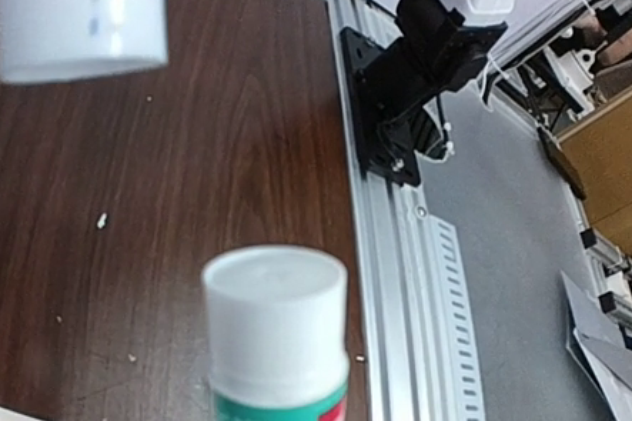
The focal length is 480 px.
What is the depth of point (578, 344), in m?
0.496
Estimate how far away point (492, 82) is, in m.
0.641
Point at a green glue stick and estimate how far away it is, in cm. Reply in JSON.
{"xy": [274, 297], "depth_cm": 5.1}
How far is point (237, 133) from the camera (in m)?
0.334
